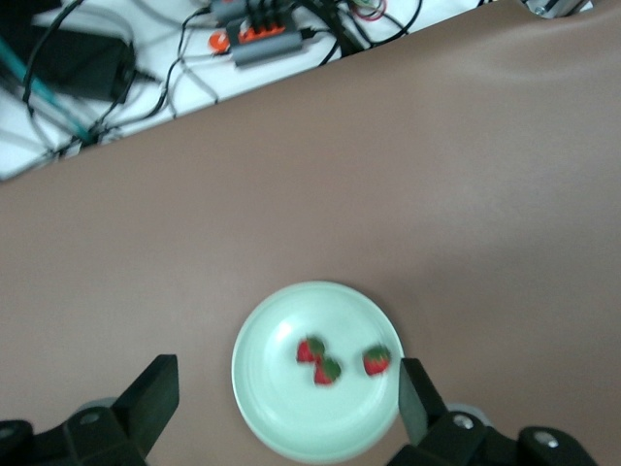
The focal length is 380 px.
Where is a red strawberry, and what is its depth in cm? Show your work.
Pixel: (375, 358)
Opposite edges: (373, 346), (381, 373)
Size in pixels = sqrt((381 - 373)**2 + (373 - 346)**2) = 28 px
True size ~ 3.1 cm
Distance from the camera = focal length * true size / size in pixels = 380 * 3.1 / 28 = 42.1 cm
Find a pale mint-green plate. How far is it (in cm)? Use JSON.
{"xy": [309, 422], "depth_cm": 44.0}
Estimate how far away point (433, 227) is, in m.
0.475
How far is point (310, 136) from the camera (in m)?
0.488
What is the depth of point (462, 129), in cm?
48.9
